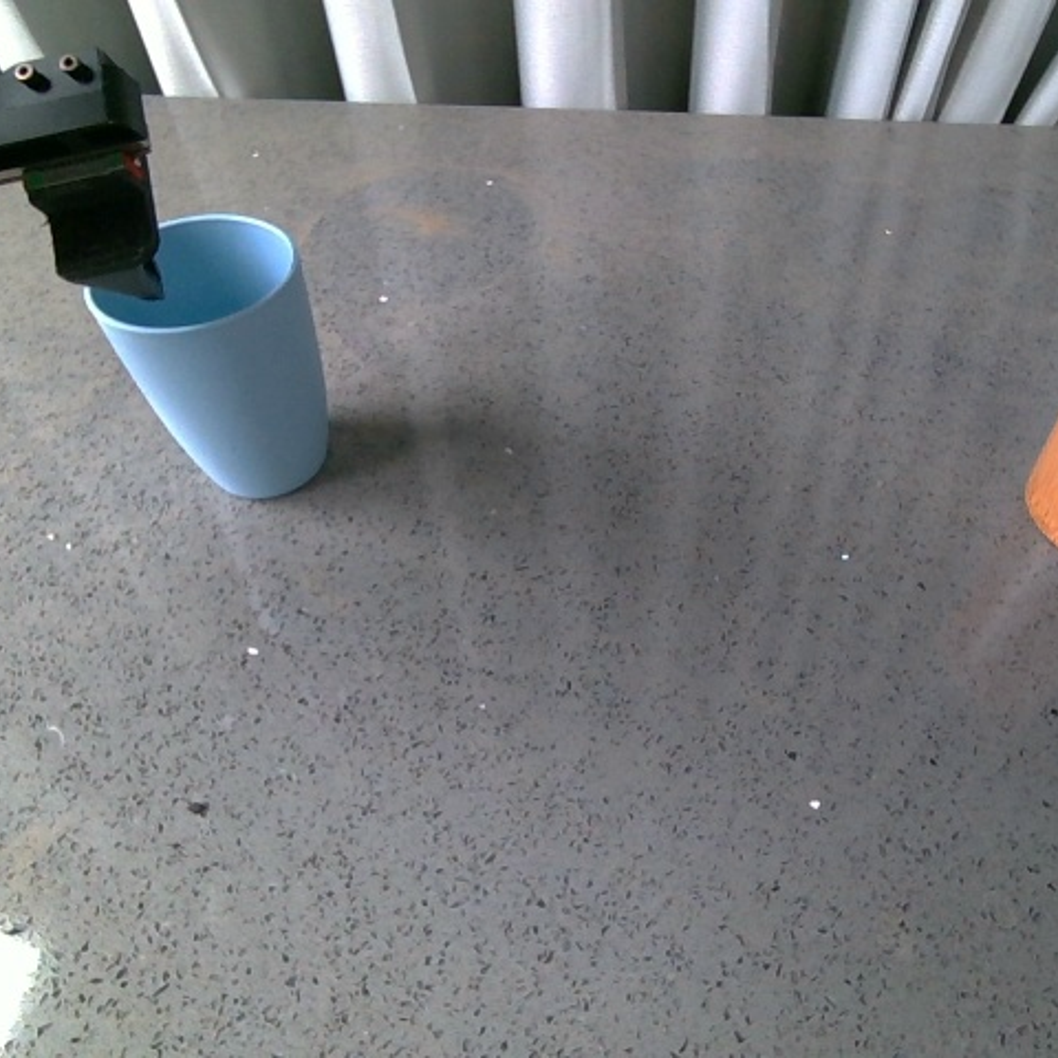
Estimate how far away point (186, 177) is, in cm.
59.7
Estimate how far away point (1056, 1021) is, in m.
0.270
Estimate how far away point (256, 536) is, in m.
0.387
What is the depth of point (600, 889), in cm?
29.1
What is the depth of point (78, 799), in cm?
31.0
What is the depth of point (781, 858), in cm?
30.1
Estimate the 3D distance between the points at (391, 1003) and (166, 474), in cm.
26.7
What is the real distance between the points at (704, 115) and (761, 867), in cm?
56.2
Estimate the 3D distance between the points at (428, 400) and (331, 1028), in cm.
28.9
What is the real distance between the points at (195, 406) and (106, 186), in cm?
11.5
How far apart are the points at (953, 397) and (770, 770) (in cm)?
24.4
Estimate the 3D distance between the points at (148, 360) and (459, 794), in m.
0.203
